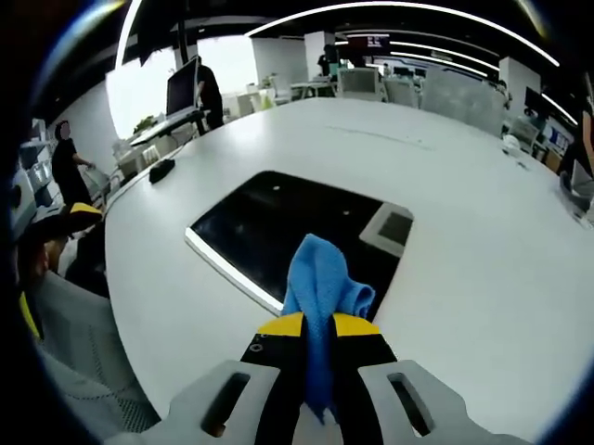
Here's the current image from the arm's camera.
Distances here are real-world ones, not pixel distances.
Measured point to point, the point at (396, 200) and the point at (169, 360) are 28.7 cm apart.
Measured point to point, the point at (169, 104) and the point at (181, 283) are 101.1 cm apart.
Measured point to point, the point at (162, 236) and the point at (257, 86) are 454.7 cm apart.
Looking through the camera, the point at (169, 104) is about 65.4 cm away.
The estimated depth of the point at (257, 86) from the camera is 340.9 cm.
